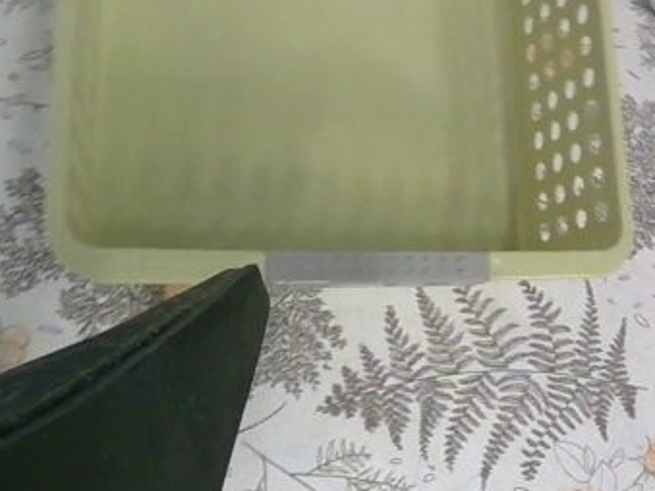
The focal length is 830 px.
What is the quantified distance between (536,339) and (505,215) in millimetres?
61

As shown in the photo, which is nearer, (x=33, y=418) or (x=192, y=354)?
(x=33, y=418)

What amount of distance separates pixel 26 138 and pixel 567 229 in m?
0.22

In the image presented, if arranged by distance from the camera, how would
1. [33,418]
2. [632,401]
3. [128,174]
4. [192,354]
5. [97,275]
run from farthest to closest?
1. [632,401]
2. [128,174]
3. [97,275]
4. [192,354]
5. [33,418]

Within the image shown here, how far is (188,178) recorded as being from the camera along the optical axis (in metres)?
0.37

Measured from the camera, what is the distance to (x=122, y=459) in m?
0.11

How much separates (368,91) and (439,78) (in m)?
0.04

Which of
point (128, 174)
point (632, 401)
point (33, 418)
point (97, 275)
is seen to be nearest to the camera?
point (33, 418)

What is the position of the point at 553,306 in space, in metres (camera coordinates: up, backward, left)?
(-0.030, -0.397, -0.110)

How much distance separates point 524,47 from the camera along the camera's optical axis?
1.296 ft

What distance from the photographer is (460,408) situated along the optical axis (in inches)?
14.89

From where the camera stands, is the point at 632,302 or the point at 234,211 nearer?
the point at 234,211

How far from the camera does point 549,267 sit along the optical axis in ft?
1.01

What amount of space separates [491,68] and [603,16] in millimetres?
83

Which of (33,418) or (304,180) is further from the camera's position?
(304,180)

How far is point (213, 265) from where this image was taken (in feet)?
0.93

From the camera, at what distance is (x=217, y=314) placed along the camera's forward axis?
13.3 centimetres

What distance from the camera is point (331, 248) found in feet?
1.24

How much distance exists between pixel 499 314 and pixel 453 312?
0.02m

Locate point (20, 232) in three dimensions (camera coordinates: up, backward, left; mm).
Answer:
(6, -353, 114)

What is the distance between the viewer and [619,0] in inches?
17.21

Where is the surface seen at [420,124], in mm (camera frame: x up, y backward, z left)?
(57, -395, -45)

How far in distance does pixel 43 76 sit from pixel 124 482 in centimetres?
29.0
